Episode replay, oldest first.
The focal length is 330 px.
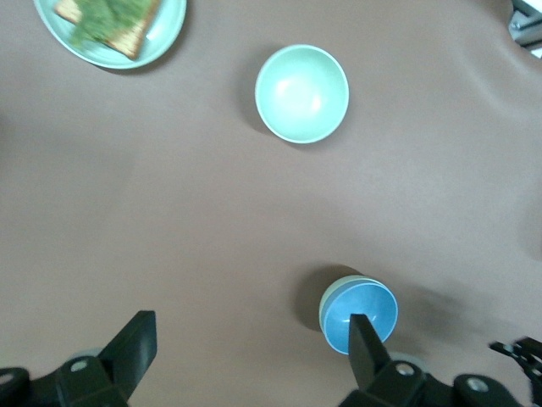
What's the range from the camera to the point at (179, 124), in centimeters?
51.5
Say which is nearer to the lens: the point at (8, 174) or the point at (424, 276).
point at (8, 174)
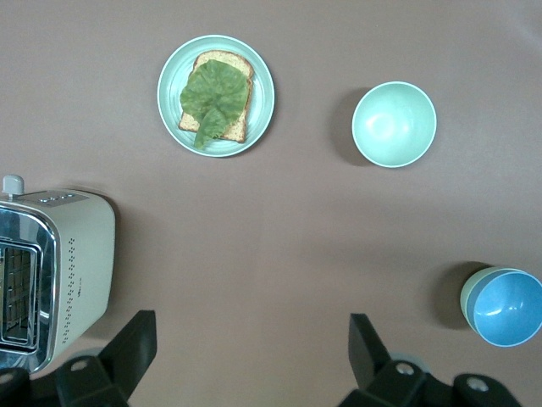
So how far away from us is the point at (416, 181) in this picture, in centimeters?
59.3
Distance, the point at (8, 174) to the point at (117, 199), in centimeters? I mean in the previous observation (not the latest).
16.5
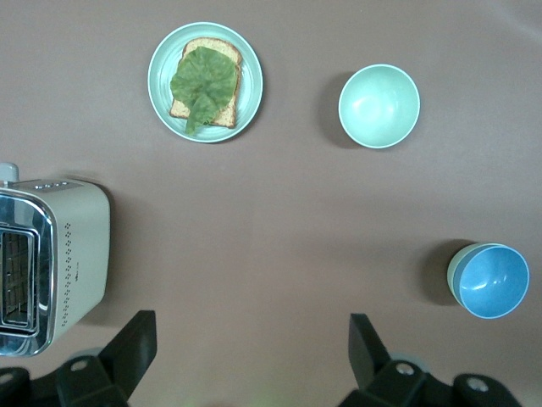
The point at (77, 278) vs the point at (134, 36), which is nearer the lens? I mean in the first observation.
point at (134, 36)
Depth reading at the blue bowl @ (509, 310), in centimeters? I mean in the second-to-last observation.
60.2
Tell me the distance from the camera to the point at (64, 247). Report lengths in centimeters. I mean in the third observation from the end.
53.8
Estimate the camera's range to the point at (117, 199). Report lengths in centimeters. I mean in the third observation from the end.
53.0
